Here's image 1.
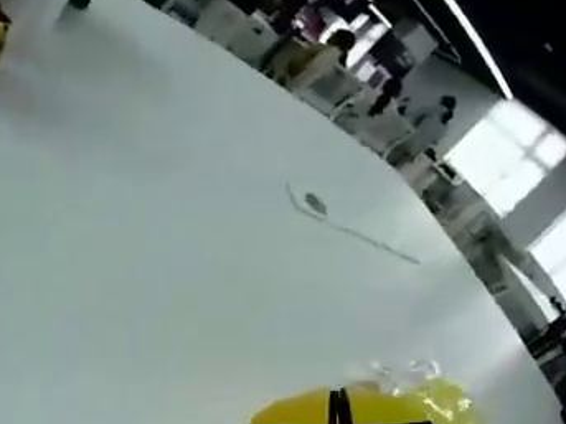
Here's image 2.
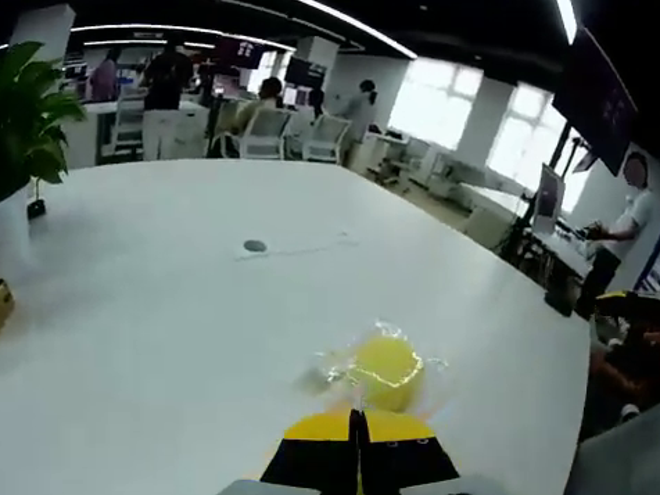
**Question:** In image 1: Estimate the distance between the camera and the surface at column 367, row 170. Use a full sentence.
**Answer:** Along the camera's viewing axis, the surface at column 367, row 170 is 88.7 centimetres out.

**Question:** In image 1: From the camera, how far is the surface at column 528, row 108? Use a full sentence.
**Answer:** Seen from the camera, the surface at column 528, row 108 lies at a depth of 458.1 centimetres.

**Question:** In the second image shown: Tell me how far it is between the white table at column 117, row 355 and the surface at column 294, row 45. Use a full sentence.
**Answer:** The Euclidean distance from the white table at column 117, row 355 to the surface at column 294, row 45 measures 761.6 centimetres.

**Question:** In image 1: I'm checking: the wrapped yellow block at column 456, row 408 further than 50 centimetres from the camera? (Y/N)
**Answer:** N.

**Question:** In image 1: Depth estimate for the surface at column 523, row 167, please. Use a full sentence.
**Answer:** From the lens, the surface at column 523, row 167 is about 441.5 centimetres away.

